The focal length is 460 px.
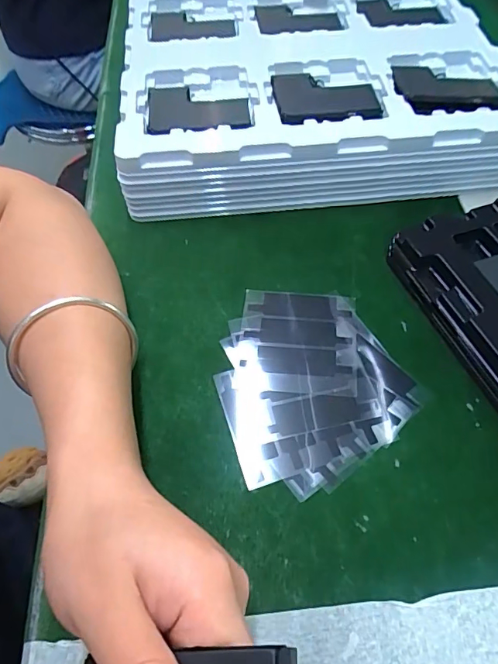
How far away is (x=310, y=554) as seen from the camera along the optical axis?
224 mm

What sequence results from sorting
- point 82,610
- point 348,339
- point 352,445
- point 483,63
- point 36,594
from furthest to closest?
point 483,63, point 348,339, point 352,445, point 36,594, point 82,610

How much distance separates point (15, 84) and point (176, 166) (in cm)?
100.6

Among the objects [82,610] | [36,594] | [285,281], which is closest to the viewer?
[82,610]

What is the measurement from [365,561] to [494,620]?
6.3 cm

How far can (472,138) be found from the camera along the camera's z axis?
34.0 centimetres

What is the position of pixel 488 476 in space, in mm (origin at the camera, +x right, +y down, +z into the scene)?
(132, 80, 245)

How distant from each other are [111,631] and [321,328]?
8.31 inches

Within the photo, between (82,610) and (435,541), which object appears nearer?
(82,610)

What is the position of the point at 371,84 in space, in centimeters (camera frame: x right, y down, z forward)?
(10.2, -20.4, 39.0)

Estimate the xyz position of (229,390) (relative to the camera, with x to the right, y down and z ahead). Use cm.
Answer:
(-1.2, 3.6, 28.2)

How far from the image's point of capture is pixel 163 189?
0.35m

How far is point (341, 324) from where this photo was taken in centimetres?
30.5

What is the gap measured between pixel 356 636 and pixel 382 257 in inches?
9.64

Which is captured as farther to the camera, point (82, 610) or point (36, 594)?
point (36, 594)

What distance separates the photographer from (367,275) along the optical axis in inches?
13.04

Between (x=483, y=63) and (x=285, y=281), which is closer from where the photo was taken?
(x=285, y=281)

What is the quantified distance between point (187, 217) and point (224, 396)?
16.5 cm

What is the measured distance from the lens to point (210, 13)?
0.48m

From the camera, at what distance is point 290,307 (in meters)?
0.32

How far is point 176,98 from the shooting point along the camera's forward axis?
1.347 feet

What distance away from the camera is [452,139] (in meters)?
0.34

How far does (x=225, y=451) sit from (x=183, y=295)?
118 mm
